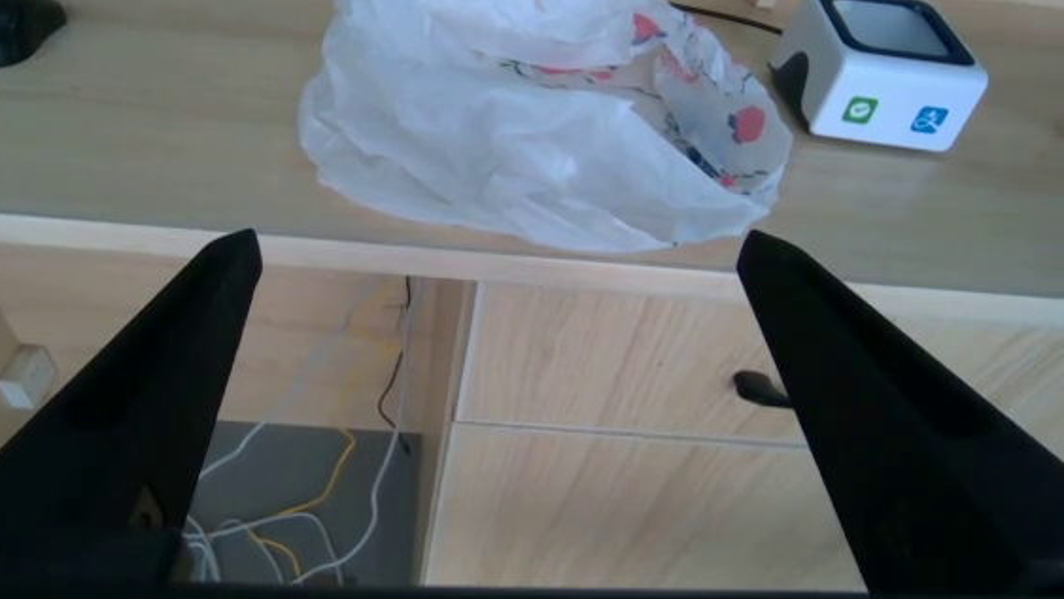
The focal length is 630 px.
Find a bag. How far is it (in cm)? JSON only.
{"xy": [532, 110], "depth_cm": 23.7}
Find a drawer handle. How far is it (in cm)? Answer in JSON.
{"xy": [755, 386], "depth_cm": 37.7}
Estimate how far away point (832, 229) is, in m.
0.362
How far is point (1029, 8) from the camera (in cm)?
71.5
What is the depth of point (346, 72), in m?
0.324
